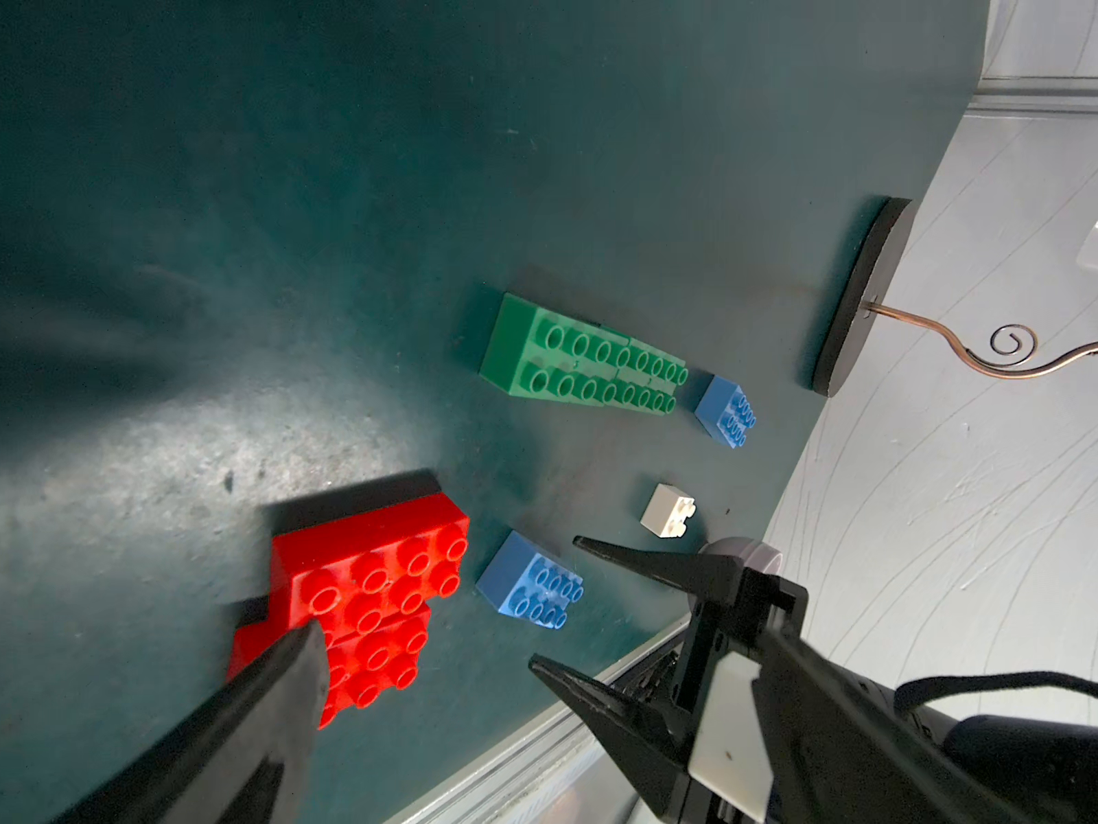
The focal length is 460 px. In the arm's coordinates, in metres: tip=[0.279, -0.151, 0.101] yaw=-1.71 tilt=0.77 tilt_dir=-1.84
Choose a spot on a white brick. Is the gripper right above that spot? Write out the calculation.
White brick: pixel (668, 509)
Going straight down, the gripper lands at: (352, 455)
Error right in the picture ~ 0.196 m
Error up in the picture ~ -0.145 m
Picture right, in the arm's axes = (cos(yaw), sin(yaw)) = (cos(-1.71), sin(-1.71)) = (-0.139, -0.990)
Picture up, in the arm's axes = (-sin(yaw), cos(yaw)) = (0.990, -0.139)
Move = error right * picture right + error up * picture up = 0.196 * (-0.139, -0.990) + (-0.145) * (0.990, -0.139) = (-0.171, -0.174) m
Target = tip + move = (0.279, -0.151) + (-0.171, -0.174) = (0.108, -0.325) m
Length of the move = sqrt((-0.171)**2 + (-0.174)**2) = 0.244 m
Lined up (within 0.02 m)? 0.244 >= 0.02, so no
